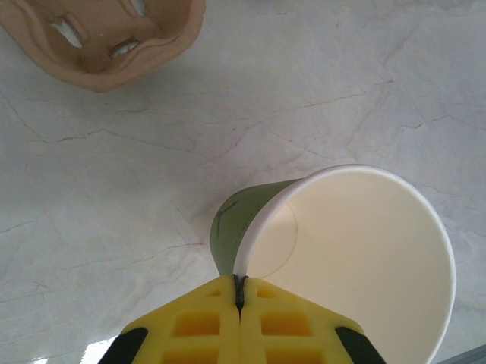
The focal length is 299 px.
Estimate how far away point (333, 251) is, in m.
0.17
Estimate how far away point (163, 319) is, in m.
0.07
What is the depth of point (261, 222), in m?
0.09
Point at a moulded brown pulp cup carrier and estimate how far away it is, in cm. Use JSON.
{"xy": [98, 37], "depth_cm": 19.6}
